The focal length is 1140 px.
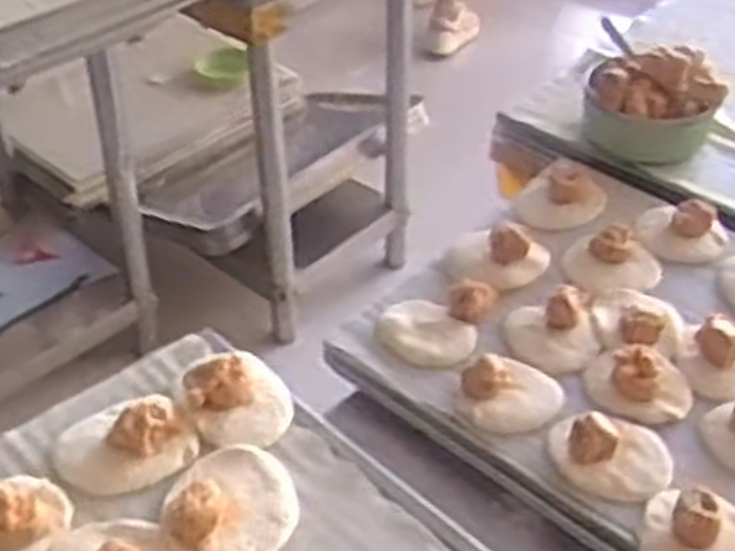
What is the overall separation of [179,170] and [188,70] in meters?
0.313

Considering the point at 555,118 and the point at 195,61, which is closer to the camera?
the point at 555,118

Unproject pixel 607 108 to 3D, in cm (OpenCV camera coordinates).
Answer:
(25.0, -17.5, 118.9)

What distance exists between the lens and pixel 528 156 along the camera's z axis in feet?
4.381

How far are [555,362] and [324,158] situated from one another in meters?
1.255

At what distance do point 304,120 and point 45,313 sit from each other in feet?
2.281

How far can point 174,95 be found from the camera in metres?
2.430

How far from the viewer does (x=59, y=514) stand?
763 millimetres

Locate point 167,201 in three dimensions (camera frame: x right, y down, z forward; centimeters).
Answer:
(-42.1, -15.6, 240.3)

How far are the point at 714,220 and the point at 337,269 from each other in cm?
114.3

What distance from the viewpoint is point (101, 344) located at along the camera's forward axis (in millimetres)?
2052

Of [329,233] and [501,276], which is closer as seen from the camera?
[501,276]

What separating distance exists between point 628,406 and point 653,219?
0.265 metres

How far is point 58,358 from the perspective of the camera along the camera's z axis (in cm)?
202.1

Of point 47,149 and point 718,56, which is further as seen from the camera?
point 47,149

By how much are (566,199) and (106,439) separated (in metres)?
0.573

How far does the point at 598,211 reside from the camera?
1.182 meters

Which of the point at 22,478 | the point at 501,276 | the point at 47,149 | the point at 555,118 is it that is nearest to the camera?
the point at 22,478

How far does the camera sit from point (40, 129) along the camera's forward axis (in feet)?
7.917

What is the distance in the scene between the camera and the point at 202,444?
82.4 centimetres

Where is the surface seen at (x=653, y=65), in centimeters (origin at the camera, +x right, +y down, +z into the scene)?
(29.7, -21.8, 118.1)

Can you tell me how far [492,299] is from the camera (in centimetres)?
105.7

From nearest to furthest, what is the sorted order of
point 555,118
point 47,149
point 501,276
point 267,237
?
point 501,276, point 555,118, point 267,237, point 47,149
